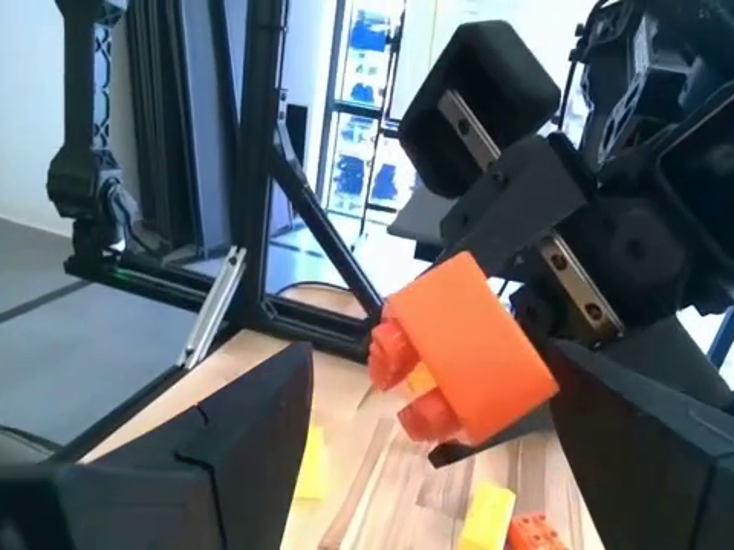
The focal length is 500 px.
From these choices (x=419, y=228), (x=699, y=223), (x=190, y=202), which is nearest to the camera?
(x=699, y=223)

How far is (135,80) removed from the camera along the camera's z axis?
251.8cm

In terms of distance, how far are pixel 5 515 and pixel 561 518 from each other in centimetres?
47.5

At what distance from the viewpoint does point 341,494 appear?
1.366 feet

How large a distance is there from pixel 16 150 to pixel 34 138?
0.516ft

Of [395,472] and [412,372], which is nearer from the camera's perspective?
[412,372]

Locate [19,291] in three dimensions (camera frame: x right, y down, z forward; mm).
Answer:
(-1584, 74, 2310)

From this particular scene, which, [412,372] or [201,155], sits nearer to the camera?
[412,372]

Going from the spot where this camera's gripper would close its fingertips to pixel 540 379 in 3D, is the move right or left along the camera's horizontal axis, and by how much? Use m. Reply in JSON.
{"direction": "right", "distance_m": 0.018}

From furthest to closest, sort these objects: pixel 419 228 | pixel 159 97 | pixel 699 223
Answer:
pixel 159 97
pixel 419 228
pixel 699 223

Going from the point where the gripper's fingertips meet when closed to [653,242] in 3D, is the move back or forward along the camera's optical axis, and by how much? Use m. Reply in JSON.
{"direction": "forward", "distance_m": 0.037}

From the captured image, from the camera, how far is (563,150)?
16.5 centimetres

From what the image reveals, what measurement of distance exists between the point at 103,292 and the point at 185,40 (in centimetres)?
128.0

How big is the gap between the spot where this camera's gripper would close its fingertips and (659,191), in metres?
0.093

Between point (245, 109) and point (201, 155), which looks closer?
point (245, 109)

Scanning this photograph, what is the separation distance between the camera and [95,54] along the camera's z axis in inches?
24.39

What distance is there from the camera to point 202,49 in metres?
2.561

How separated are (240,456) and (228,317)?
23.11 inches

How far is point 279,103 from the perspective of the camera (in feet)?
1.734

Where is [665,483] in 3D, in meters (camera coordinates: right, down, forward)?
(0.041, 0.029, 0.066)

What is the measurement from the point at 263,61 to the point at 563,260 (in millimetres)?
442

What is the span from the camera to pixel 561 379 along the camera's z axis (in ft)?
0.314

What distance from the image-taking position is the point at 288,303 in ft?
2.180

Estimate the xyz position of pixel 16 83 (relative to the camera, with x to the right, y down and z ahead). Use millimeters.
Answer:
(-1865, -1021, 2696)

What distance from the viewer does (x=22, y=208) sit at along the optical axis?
2991 mm

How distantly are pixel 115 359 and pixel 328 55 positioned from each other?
7.538ft

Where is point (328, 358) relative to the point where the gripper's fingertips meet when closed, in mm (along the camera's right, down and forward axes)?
(-62, 82, 496)
